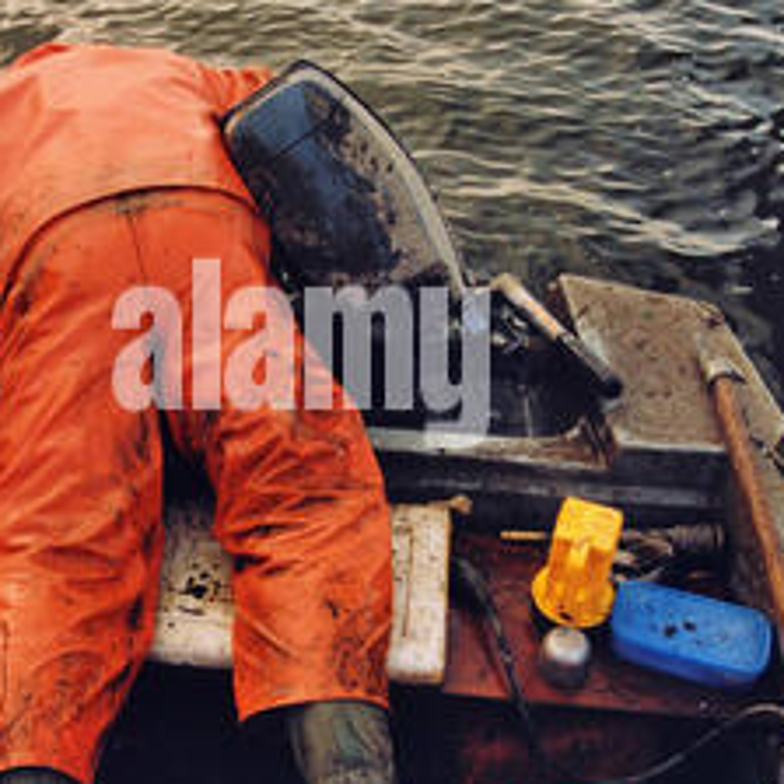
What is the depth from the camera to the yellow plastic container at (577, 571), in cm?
289.6
